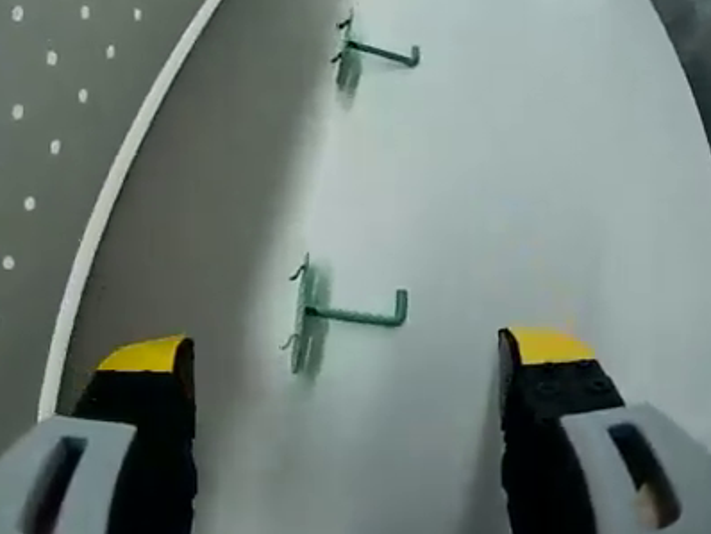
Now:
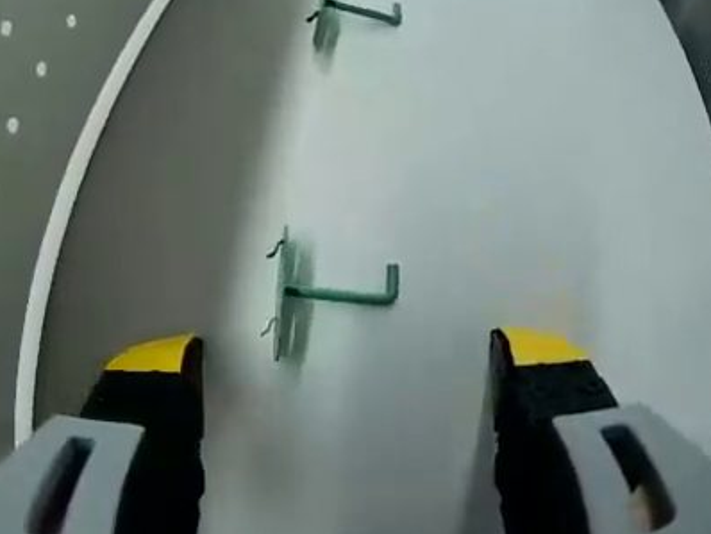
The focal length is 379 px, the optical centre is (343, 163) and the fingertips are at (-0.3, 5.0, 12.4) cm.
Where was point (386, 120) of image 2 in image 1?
[402, 156]
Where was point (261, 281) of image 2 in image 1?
[282, 301]
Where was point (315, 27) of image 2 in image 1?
[338, 68]
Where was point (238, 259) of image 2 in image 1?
[261, 281]
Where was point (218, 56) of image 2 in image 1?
[245, 93]
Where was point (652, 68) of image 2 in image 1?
[658, 103]
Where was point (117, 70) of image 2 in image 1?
[147, 103]
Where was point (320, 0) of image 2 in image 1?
[343, 42]
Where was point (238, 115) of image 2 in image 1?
[264, 149]
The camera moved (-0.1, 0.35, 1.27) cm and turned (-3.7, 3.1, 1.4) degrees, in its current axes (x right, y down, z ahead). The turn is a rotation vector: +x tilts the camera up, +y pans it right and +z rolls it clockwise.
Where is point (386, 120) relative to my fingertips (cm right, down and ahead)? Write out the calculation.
In image 1: (402, 156)
Lens distortion: too large to triangulate
Depth ~ 15.8 cm
Right of the camera = (x - centre x) * depth / focal length = (386 - 343) * 15.8 / 379 = 1.8 cm
Down from the camera = (y - centre y) * depth / focal length = (120 - 163) * 15.8 / 379 = -1.8 cm
From the fingertips = (right, down, depth) - fingertips = (1.8, -1.8, 15.8) - (-0.3, 5.0, 12.4) = (2.1, -6.8, 3.4) cm
Between the fingers? no
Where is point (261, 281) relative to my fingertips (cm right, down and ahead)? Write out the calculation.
In image 1: (282, 301)
Lens distortion: small
Corrected for the turn = (282, 301) rotated by (3.7, -3.1, -1.4) degrees = (265, 277)
Parallax in x = 265 - 261 = 4 px, too small to triangulate
Depth ~ 13.0 cm
Right of the camera ~ -3.0 cm
Down from the camera ~ 4.3 cm
From the fingertips = (right, down, depth) - fingertips = (-3.0, 4.3, 13.0) - (-0.3, 5.0, 12.4) = (-2.7, -0.7, 0.6) cm
Between the fingers? maybe
